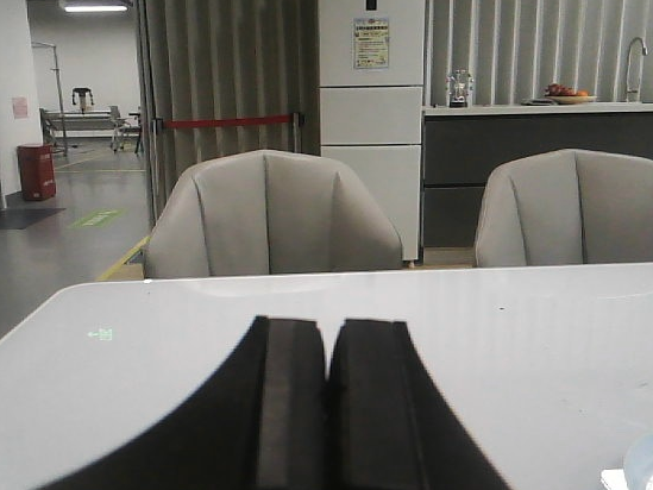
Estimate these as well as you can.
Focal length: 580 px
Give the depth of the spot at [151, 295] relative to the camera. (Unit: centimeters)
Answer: Looks like 84 cm.
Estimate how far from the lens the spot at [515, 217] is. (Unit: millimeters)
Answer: About 1096 mm.
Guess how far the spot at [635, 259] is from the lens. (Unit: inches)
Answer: Looks like 43 in.
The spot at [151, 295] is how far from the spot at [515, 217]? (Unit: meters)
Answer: Approximately 0.67 m.
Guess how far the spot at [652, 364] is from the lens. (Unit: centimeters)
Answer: Around 60 cm.
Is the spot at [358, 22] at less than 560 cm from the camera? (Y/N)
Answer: Y.
